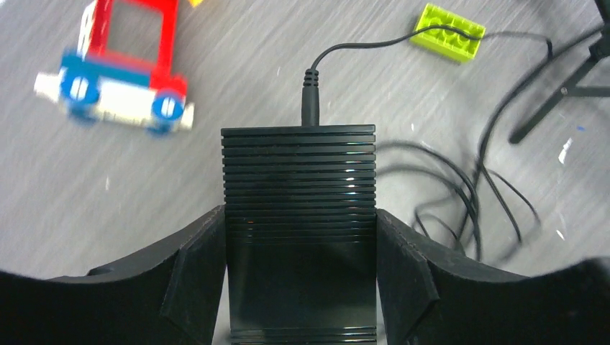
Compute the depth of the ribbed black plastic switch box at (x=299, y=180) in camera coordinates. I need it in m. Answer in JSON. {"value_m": 0.128}
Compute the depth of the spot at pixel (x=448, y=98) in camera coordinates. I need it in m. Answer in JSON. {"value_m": 0.321}
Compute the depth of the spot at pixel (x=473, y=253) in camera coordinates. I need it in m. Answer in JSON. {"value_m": 0.322}
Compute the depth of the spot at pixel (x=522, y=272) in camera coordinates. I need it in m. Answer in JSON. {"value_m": 0.323}
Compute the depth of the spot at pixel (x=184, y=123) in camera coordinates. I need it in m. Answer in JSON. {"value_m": 0.295}
